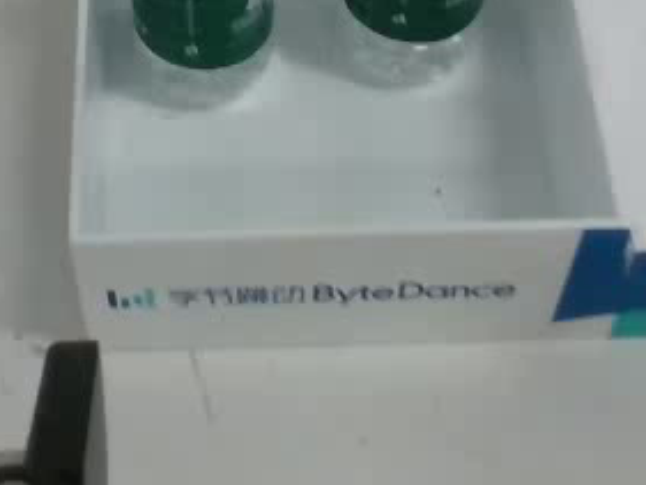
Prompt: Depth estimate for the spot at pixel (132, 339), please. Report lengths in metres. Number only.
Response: 0.532

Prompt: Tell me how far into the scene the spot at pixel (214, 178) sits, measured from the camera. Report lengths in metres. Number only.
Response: 0.586

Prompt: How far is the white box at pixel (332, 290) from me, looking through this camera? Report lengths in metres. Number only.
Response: 0.510

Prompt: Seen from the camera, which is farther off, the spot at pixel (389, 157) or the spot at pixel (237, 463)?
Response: spot at pixel (389, 157)

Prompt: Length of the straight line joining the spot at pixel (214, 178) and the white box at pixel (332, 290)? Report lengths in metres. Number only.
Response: 0.100

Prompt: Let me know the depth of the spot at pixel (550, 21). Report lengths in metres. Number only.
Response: 0.582

